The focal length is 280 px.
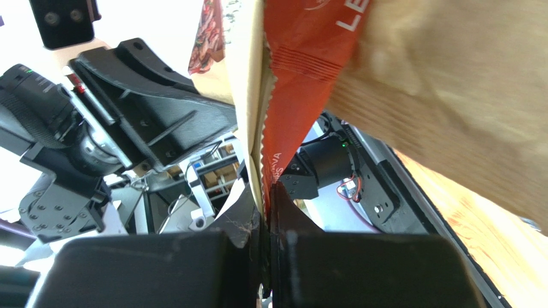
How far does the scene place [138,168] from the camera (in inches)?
8.50

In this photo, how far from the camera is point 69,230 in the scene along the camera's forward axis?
28.8cm

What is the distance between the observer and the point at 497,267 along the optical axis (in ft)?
0.68

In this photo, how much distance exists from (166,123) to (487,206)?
24.3cm

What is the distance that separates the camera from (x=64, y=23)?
0.21 meters

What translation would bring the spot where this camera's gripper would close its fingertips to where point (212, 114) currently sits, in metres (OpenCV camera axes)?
(-0.038, -0.044, 0.038)

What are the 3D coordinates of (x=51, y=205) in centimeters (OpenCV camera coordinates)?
(-21.5, 5.1, 26.8)

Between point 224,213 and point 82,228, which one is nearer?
point 224,213

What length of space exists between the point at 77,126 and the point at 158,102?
0.12m

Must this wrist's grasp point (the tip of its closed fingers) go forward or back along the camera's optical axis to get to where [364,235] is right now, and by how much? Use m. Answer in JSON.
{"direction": "back", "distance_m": 0.115}

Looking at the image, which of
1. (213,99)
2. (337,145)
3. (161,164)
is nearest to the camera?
(213,99)

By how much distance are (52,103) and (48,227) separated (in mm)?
131

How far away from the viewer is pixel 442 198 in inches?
9.47

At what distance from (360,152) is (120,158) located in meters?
0.27

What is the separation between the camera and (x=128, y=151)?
8.39 inches

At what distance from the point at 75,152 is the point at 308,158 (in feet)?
0.85

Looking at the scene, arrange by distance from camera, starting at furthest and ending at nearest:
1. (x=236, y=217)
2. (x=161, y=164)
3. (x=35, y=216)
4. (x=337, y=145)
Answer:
1. (x=337, y=145)
2. (x=35, y=216)
3. (x=161, y=164)
4. (x=236, y=217)

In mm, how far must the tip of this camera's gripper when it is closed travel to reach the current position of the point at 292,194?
203

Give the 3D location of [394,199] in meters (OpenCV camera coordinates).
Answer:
(0.142, 0.052, 0.314)

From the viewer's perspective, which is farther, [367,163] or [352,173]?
[352,173]

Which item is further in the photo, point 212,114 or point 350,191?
point 350,191

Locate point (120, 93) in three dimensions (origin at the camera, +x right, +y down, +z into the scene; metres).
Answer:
(-0.110, -0.044, 0.202)

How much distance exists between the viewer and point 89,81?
0.20m

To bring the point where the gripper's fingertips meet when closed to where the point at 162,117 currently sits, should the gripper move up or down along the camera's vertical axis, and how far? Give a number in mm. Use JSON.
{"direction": "up", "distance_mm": 44}

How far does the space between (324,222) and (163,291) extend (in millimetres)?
698

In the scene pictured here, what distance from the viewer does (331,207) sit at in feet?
1.93

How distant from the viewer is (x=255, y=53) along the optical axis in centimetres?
9.3
